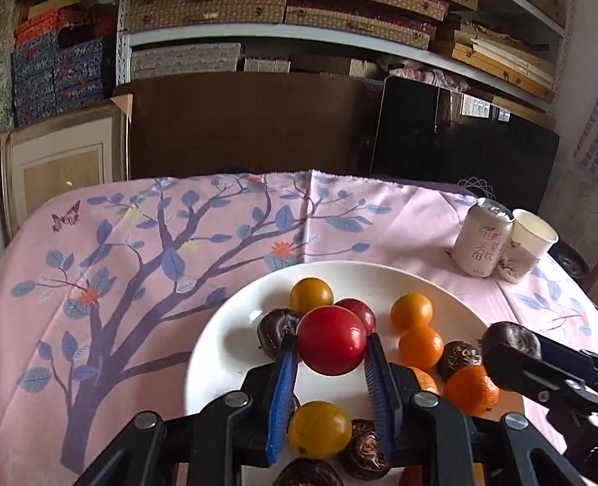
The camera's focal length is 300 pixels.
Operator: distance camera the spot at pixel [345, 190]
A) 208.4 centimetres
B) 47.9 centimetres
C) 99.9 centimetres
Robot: B)
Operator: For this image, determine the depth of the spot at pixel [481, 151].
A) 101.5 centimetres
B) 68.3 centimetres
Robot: A)
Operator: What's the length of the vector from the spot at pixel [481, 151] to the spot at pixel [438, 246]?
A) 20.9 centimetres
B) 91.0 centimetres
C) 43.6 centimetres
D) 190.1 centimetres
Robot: B)
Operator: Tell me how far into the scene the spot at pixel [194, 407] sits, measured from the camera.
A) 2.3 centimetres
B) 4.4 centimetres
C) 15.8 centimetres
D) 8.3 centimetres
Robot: C)
